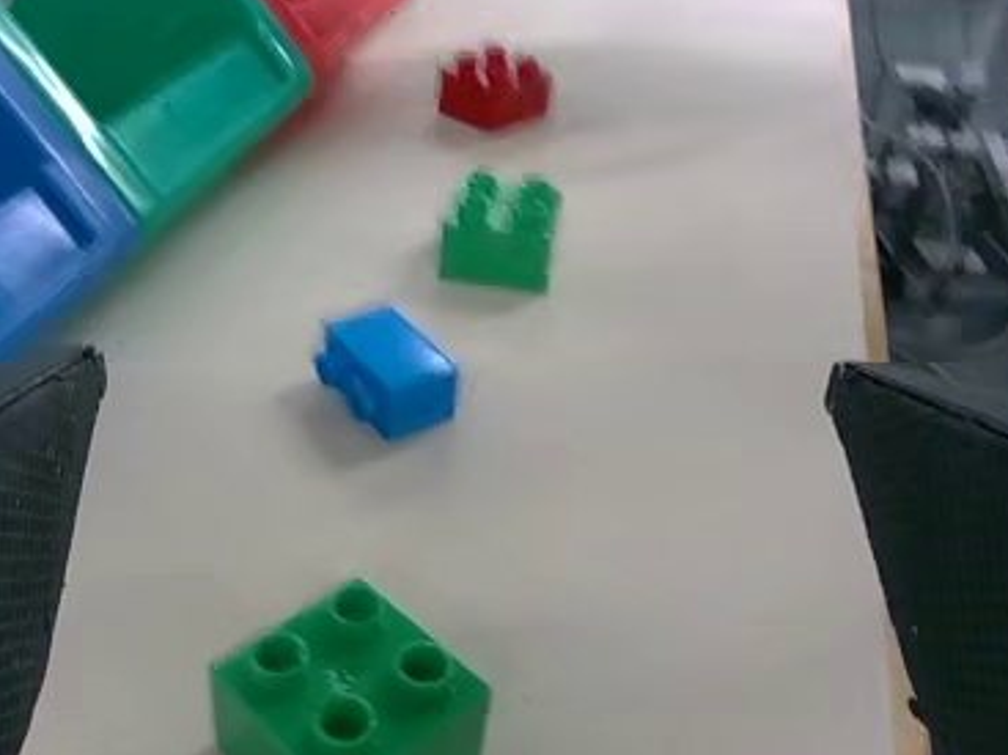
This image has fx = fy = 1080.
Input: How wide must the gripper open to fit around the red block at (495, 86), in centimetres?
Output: About 3.0 centimetres.
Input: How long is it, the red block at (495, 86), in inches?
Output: About 1.7 inches.
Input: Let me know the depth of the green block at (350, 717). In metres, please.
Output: Looks like 0.161 metres.
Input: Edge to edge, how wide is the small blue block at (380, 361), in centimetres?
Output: Looks like 3.5 centimetres.
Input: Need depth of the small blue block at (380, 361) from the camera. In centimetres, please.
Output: The depth is 25.1 centimetres.
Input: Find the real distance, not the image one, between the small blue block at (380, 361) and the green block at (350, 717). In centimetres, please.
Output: ~10.3 centimetres
